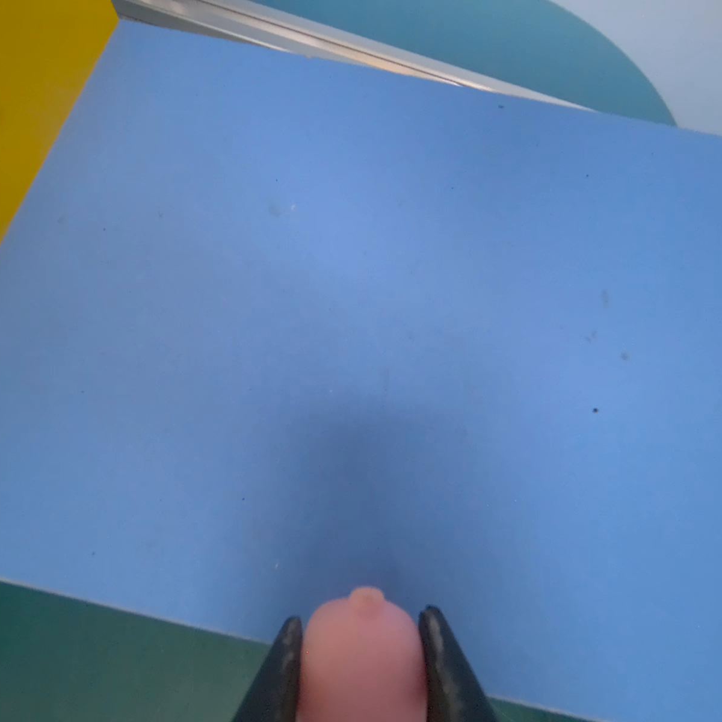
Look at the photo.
[INFO] depth of the pink pig at (361, 669): 7.7 cm
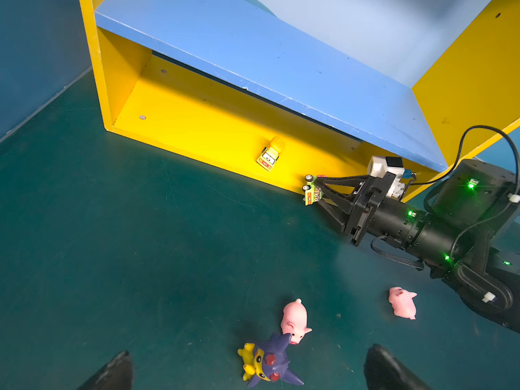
[INFO] depth of the purple figurine at (270, 363): 22.2 cm
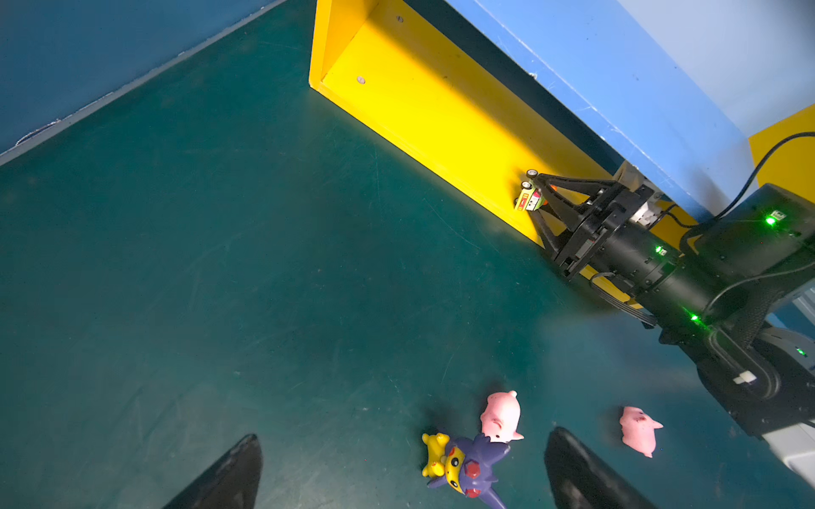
[INFO] depth of the purple-hooded figurine: 20.4 cm
